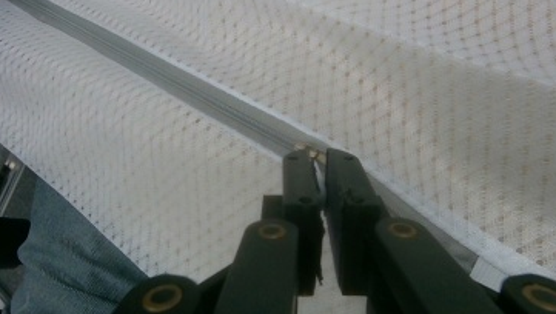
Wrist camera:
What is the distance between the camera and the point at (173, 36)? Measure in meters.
About 0.205 meters.

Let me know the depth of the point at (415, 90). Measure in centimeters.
The camera is 14.4 centimeters from the point at (415, 90).

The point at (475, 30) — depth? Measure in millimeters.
Looks like 139 millimeters.

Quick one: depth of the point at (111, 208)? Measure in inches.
That's 7.6 inches.

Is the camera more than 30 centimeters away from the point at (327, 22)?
nope

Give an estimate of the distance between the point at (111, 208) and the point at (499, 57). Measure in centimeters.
Just about 20.6 centimeters.

